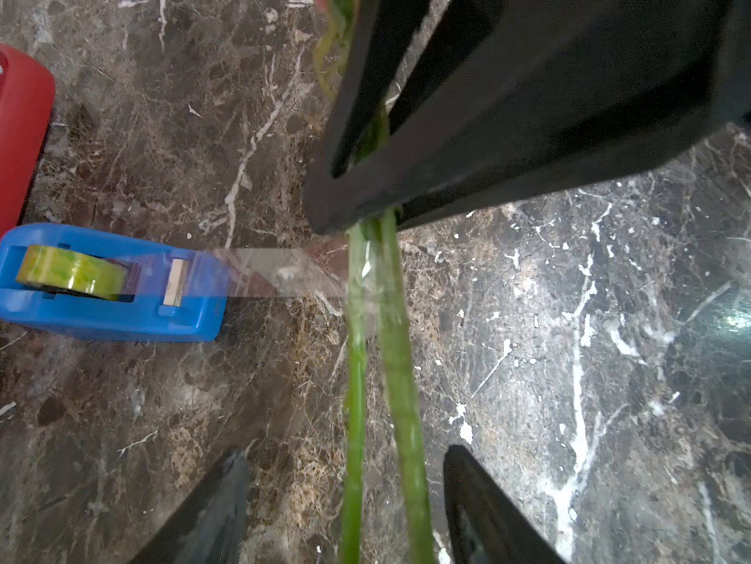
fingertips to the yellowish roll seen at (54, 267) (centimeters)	17.1
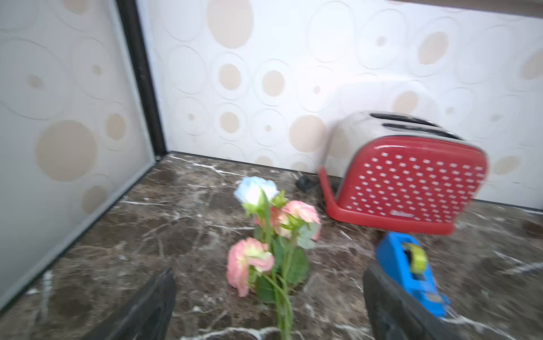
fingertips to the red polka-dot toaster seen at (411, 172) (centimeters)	35.3
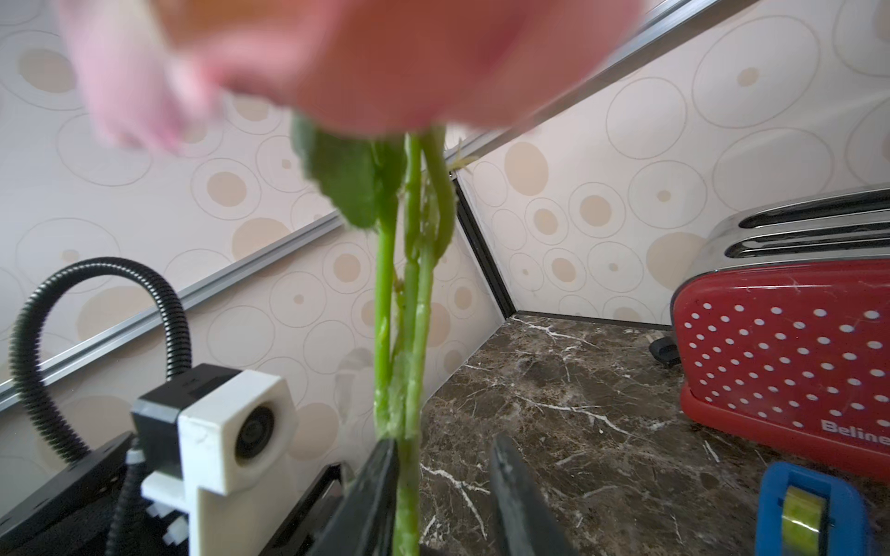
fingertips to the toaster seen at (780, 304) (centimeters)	33.0
